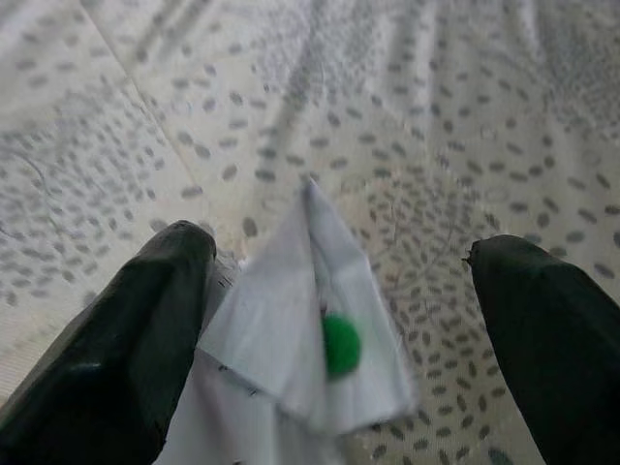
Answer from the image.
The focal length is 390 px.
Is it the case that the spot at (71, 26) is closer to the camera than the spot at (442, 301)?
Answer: No.
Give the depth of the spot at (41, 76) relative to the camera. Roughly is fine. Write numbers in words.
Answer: One hundred seventy-nine millimetres.
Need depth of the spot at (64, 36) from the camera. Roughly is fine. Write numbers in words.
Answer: One hundred ninety-three millimetres.
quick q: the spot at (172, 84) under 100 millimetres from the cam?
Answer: No.
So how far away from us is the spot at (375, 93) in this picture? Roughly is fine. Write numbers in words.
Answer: Two hundred millimetres.
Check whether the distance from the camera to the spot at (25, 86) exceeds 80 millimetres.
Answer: Yes.
